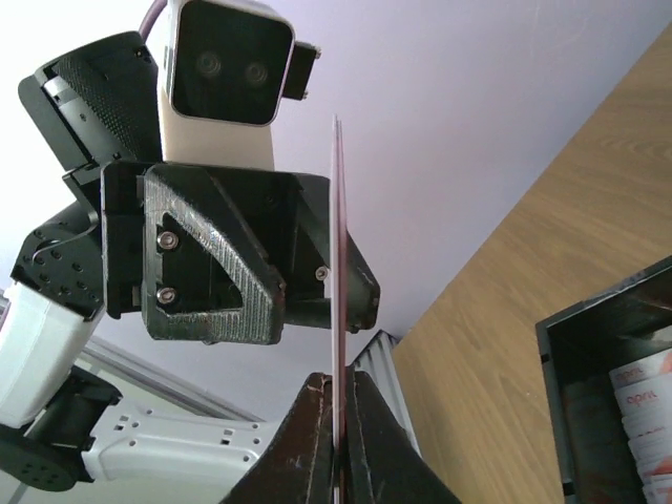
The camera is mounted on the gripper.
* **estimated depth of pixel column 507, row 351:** 44.8 cm
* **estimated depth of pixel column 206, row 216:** 12.7 cm
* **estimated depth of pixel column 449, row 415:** 47.1 cm
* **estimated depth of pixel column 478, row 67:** 56.4 cm
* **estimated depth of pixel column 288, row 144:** 59.0 cm
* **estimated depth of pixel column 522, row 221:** 55.5 cm
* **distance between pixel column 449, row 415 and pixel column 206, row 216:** 43.1 cm
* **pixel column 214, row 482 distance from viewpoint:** 38.4 cm
